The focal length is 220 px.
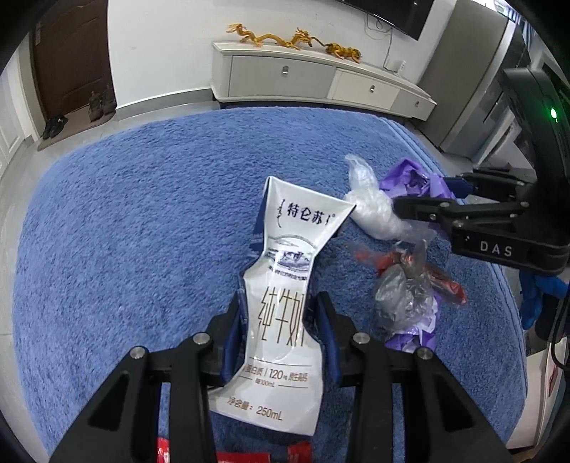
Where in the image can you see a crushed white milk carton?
(285, 285)

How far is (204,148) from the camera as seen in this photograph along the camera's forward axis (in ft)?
0.620

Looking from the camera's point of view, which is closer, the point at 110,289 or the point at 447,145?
the point at 110,289

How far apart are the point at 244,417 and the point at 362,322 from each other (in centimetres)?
10.0

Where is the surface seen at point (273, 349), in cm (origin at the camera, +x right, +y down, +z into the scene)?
(-0.4, 5.2, 9.4)

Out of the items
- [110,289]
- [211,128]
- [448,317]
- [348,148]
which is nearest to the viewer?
[110,289]

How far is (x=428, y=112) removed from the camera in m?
1.379

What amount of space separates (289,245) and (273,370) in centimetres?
6.6

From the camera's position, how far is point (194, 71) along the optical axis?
896mm

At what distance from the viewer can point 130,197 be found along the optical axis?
0.489 feet

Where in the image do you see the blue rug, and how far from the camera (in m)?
(143, 232), 0.138 m

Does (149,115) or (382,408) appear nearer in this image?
(382,408)

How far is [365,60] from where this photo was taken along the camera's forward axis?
3.644ft

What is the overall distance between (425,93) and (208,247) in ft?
6.967

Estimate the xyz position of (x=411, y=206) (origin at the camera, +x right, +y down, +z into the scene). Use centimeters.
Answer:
(9.6, -2.5, 14.1)

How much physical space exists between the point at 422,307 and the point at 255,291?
0.102 metres

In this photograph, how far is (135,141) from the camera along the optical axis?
0.181 meters

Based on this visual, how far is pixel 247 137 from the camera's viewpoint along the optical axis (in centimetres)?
20.7

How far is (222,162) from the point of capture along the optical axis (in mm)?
184
